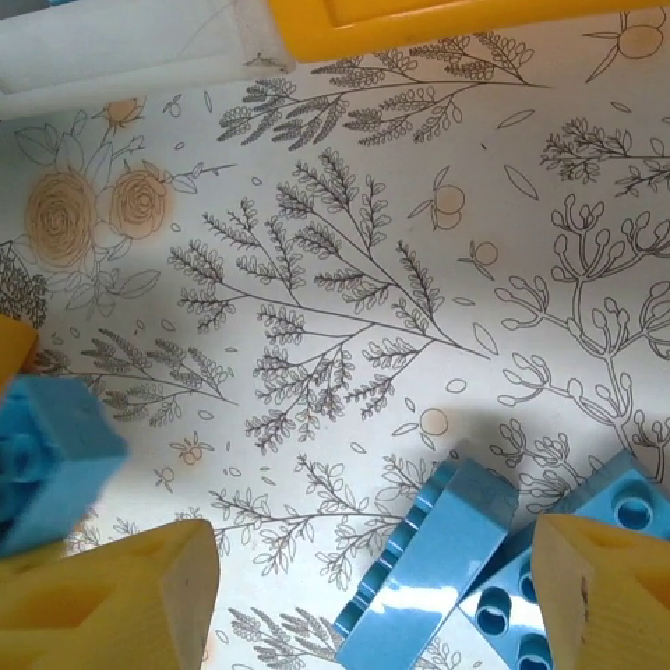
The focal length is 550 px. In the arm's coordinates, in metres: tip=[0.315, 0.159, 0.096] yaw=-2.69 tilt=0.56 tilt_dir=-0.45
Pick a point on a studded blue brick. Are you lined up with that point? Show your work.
Studded blue brick: pixel (455, 524)
Going straight down, the gripper lands at: (466, 444)
Error right in the image ≈ 0.002 m
Error up in the image ≈ -0.013 m
Image right, in the arm's axes = (cos(yaw), sin(yaw)) = (cos(-2.69), sin(-2.69)) = (-0.900, -0.436)
Image up, in the arm's axes = (-sin(yaw), cos(yaw)) = (0.436, -0.900)
Move = error right * image right + error up * image up = 0.002 * (-0.900, -0.436) + (-0.013) * (0.436, -0.900) = (-0.007, 0.011) m
Goal = tip + move = (0.315, 0.159) + (-0.007, 0.011) = (0.308, 0.170) m
Distance to move = sqrt((-0.007)^2 + 0.011^2) = 0.013 m
Lined up (within 0.02 m)? 0.013 < 0.02, so yes
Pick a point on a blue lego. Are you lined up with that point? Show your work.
Blue lego: pixel (620, 496)
Going straight down, the gripper lands at: (466, 444)
Error right in the image ≈ 0.043 m
Error up in the image ≈ -0.006 m
Image right, in the arm's axes = (cos(yaw), sin(yaw)) = (cos(-2.69), sin(-2.69)) = (-0.900, -0.436)
Image up, in the arm's axes = (-sin(yaw), cos(yaw)) = (0.436, -0.900)
Move = error right * image right + error up * image up = 0.043 * (-0.900, -0.436) + (-0.006) * (0.436, -0.900) = (-0.041, -0.013) m
Goal = tip + move = (0.315, 0.159) + (-0.041, -0.013) = (0.274, 0.146) m
Distance to move = sqrt((-0.041)^2 + (-0.013)^2) = 0.043 m
Lined up (within 0.02 m)? 0.043 >= 0.02, so no
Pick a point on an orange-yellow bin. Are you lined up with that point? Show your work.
Orange-yellow bin: pixel (318, 28)
Going straight down, the gripper lands at: (466, 444)
Error right in the image ≈ -0.030 m
Error up in the image ≈ 0.115 m
Image right, in the arm's axes = (cos(yaw), sin(yaw)) = (cos(-2.69), sin(-2.69)) = (-0.900, -0.436)
Image up, in the arm's axes = (-sin(yaw), cos(yaw)) = (0.436, -0.900)
Move = error right * image right + error up * image up = -0.030 * (-0.900, -0.436) + 0.115 * (0.436, -0.900) = (0.077, -0.090) m
Goal = tip + move = (0.315, 0.159) + (0.077, -0.090) = (0.392, 0.069) m
Distance to move = sqrt(0.077^2 + (-0.090)^2) = 0.118 m
Lined up (within 0.02 m)? 0.118 >= 0.02, so no
